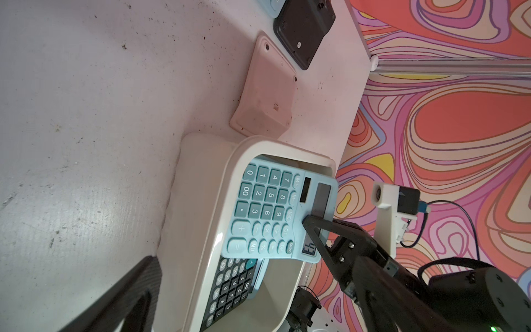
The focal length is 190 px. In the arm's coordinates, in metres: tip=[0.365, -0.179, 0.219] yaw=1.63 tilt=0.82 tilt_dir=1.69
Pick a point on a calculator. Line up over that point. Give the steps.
Calculator: pixel (283, 192)
Where the gripper would land: (142, 157)
Offset right in the image ≈ 0.123 m
Offset up in the image ≈ -0.052 m
Image right, in the arm's axes = (cos(yaw), sin(yaw)) = (cos(1.63), sin(1.63)) = (-0.059, 0.998)
Image up, in the arm's axes = (-sin(yaw), cos(yaw)) = (-0.998, -0.059)
Move = offset right * image right + offset up * image up = 0.123 * (-0.059, 0.998) + (-0.052) * (-0.998, -0.059) = (0.045, 0.126) m
Goal = tip + move = (0.365, -0.179) + (0.045, 0.126) = (0.410, -0.053) m
Distance to move = sqrt(0.045^2 + 0.126^2) = 0.134 m
Lined up before moving (within 0.02 m)? 0.134 >= 0.02, so no
